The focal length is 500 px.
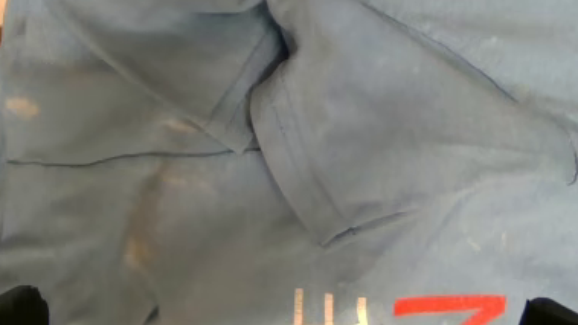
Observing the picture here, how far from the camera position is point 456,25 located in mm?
200

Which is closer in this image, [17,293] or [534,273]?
[17,293]

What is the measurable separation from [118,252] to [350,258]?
10.2 cm

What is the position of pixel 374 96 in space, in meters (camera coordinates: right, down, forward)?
(0.035, -0.027, 0.206)

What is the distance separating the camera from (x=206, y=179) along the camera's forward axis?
212 millimetres

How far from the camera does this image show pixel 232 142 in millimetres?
209

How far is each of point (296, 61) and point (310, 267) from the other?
9.1 cm

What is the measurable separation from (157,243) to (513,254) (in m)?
0.16

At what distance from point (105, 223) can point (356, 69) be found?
0.12 meters

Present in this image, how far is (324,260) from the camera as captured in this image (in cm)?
22.3

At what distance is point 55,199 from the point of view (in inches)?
8.34

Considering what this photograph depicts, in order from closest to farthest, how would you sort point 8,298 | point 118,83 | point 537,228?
point 8,298, point 118,83, point 537,228

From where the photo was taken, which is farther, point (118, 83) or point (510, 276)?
point (510, 276)

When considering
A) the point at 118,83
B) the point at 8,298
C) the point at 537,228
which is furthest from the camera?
the point at 537,228

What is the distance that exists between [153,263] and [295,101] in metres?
0.10

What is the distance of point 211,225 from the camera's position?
0.22 m

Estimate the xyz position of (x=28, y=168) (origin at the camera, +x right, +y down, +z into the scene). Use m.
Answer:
(-0.110, 0.002, 0.208)

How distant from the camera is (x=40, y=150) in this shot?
8.14 inches

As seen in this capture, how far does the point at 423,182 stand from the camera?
0.22 meters

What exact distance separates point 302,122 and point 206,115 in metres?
0.04

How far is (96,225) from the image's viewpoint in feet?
0.71

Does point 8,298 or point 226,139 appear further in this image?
point 226,139

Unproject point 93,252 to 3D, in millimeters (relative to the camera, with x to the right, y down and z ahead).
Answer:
(-86, 39, 218)
